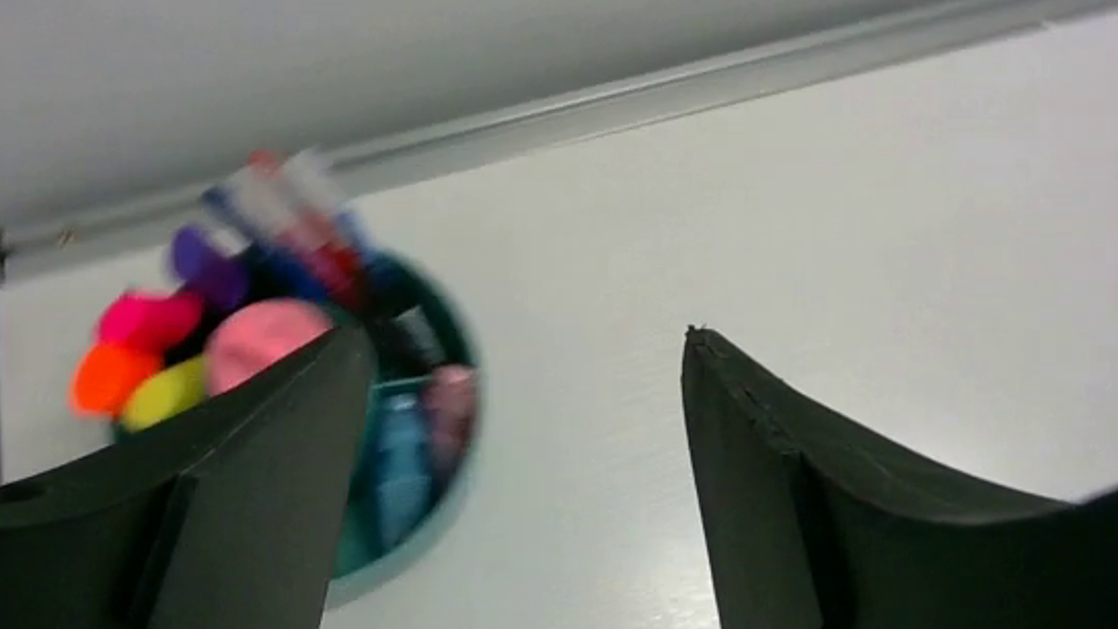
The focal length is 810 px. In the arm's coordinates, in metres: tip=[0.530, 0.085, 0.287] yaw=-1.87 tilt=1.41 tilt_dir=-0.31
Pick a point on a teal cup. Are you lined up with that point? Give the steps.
Teal cup: at (401, 551)
Where the gripper would land if it went straight down: (508, 584)
Offset right in the picture ~ -0.041 m
Offset up in the picture ~ -0.001 m
Picture right, in the arm's axes = (cos(yaw), sin(yaw)) = (cos(-1.87), sin(-1.87)) = (-0.295, -0.956)
Picture up, in the arm's axes = (-sin(yaw), cos(yaw)) = (0.956, -0.295)
Move = offset right * picture right + offset up * picture up = -0.041 * (-0.295, -0.956) + (-0.001) * (0.956, -0.295) = (0.011, 0.039) m
Target = tip + move = (0.530, 0.085) + (0.011, 0.039) = (0.541, 0.124) m
Length of the move = sqrt(0.011**2 + 0.039**2) = 0.041 m
Lined up (within 0.02 m)? 0.041 >= 0.02, so no
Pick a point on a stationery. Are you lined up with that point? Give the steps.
Stationery: at (259, 340)
Where the gripper would land if it went straight down: (508, 584)
Offset right in the picture ~ -0.085 m
Offset up in the picture ~ 0.053 m
Picture right, in the arm's axes = (cos(yaw), sin(yaw)) = (cos(-1.87), sin(-1.87)) = (-0.295, -0.956)
Picture up, in the arm's axes = (-sin(yaw), cos(yaw)) = (0.956, -0.295)
Move = offset right * picture right + offset up * picture up = -0.085 * (-0.295, -0.956) + 0.053 * (0.956, -0.295) = (0.076, 0.066) m
Target = tip + move = (0.530, 0.085) + (0.076, 0.066) = (0.606, 0.151) m
Length of the move = sqrt(0.076**2 + 0.066**2) = 0.101 m
Lined up (within 0.02 m)? 0.101 >= 0.02, so no
